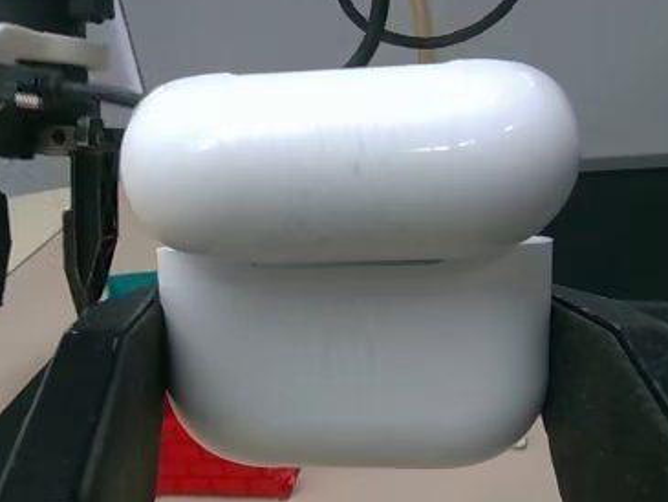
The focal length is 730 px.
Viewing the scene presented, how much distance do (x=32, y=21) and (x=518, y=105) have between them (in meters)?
0.257

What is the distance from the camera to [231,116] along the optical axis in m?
0.076

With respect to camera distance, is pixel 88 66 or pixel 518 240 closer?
pixel 518 240

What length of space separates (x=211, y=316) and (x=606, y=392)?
0.046 meters

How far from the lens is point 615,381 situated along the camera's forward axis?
75 mm

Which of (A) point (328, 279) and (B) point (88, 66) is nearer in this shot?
(A) point (328, 279)

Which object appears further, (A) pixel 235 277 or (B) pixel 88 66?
(B) pixel 88 66

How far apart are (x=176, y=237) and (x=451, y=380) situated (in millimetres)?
37

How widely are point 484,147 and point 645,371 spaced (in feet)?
0.088

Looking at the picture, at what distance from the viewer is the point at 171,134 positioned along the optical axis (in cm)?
7.5

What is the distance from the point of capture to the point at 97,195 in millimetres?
284

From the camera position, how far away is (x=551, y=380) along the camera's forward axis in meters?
0.092

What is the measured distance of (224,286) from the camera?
0.088 metres

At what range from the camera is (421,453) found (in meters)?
0.089

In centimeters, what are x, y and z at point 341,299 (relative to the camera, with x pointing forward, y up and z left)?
(8.7, -0.6, -0.1)

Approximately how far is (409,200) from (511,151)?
1.1 cm

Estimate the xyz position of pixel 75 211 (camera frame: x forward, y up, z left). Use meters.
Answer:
(0.284, 0.016, 0.104)

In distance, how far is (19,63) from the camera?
0.808 ft

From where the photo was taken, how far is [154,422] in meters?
0.088

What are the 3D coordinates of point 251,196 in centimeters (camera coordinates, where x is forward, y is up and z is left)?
(7.5, 0.6, 0.9)
